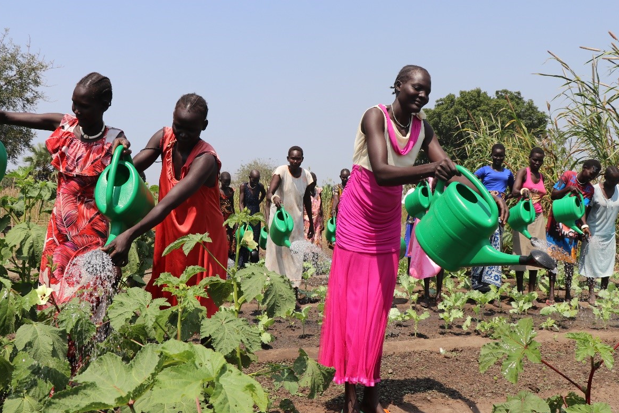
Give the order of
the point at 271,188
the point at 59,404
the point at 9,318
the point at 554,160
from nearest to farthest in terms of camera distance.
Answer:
the point at 59,404
the point at 9,318
the point at 271,188
the point at 554,160

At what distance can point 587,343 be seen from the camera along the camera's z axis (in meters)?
2.10

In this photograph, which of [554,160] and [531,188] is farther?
[554,160]

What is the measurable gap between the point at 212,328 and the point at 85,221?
3.73ft

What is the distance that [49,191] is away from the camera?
335 cm

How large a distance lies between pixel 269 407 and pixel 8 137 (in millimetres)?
15284

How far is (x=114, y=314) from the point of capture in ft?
6.83

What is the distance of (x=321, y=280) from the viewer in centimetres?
872

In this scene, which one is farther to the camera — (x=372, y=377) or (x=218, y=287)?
(x=372, y=377)

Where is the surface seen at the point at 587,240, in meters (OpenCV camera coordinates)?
(2.94, 0.36, 7.01)

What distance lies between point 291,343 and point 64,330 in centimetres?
305

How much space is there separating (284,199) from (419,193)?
3463mm

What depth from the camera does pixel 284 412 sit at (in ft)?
10.4

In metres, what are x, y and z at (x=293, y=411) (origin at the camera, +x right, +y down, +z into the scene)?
(-0.06, 0.76, 2.45)

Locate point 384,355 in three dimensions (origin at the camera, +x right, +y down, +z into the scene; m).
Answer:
(0.52, 1.04, 4.61)

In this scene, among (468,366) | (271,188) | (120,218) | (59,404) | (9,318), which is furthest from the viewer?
(271,188)

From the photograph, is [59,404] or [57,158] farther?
[57,158]

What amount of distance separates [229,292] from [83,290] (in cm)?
51

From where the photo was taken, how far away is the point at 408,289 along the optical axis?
6688 mm

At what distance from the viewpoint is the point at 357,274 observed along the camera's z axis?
3162 mm

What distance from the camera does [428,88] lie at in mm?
2973

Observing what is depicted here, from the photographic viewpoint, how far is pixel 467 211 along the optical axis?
2.67 metres

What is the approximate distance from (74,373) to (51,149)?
0.98 meters
